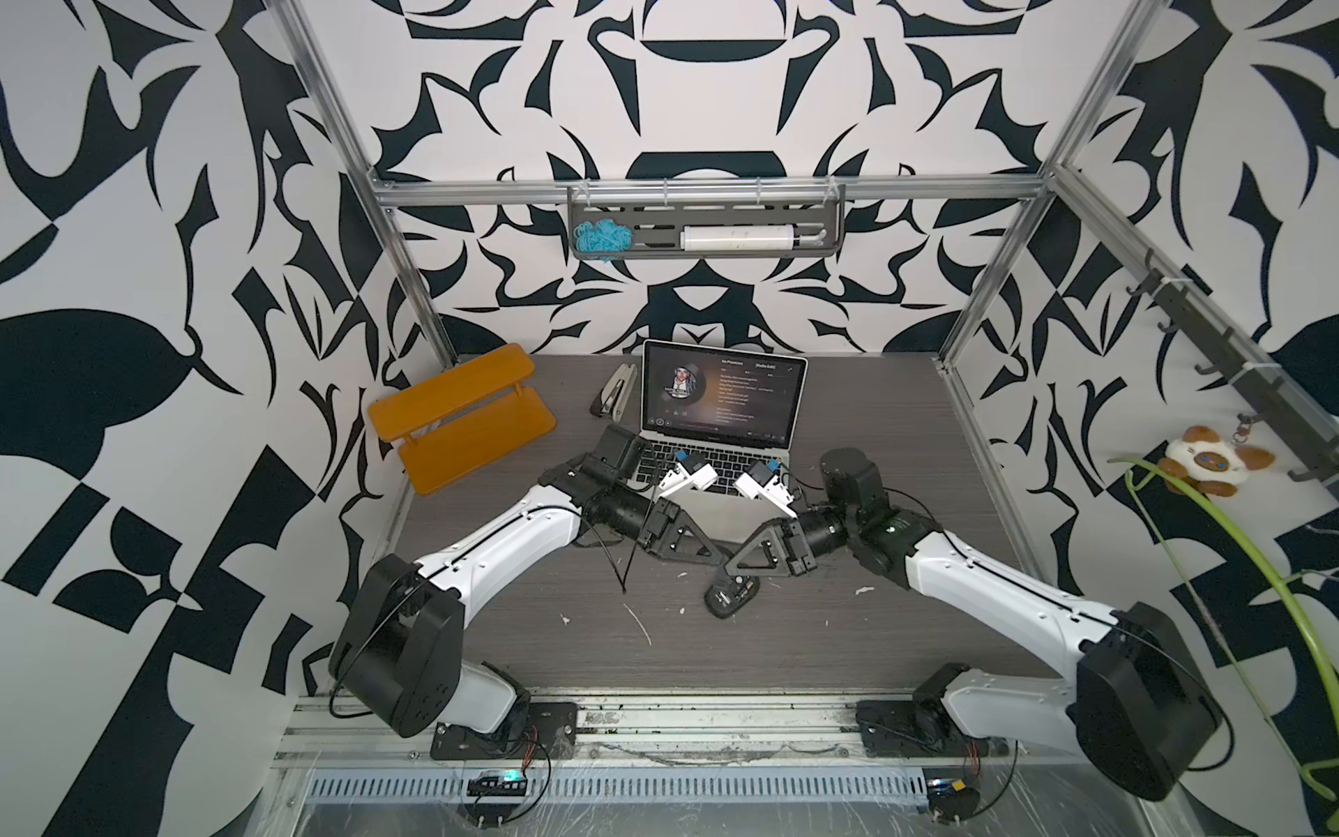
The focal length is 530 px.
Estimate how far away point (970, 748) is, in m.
0.731
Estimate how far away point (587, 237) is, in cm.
92.0
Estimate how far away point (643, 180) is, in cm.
93.6
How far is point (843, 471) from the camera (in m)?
0.630
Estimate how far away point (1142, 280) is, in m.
0.724
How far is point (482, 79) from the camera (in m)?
0.813
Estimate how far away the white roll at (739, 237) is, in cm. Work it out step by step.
Edges: (680, 237), (798, 237)
Real span ≈ 20.4 cm
Span in the image = 798 − 680 = 118 px
Depth = focal length × real span / span in the image = 530 × 20.4 / 118 = 91.6 cm
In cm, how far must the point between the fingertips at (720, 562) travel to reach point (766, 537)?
6.7
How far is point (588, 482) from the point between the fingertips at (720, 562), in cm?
19.8
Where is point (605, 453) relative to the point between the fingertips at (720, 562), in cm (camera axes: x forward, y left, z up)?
0.4, 14.6, 13.8
